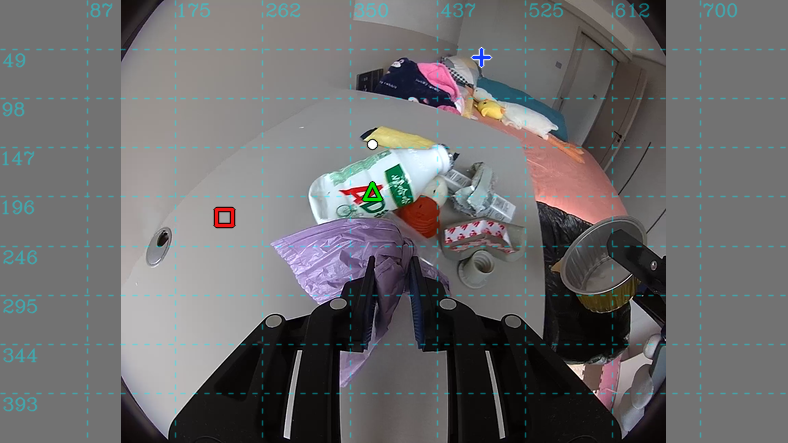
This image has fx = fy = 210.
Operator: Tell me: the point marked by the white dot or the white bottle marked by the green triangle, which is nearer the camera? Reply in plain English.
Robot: The white bottle marked by the green triangle is nearer.
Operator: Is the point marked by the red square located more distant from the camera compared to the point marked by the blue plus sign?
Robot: no
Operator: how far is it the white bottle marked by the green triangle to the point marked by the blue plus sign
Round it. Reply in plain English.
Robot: I'd say 306 cm.
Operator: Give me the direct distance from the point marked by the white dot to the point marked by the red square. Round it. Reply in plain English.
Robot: I get 24 cm.
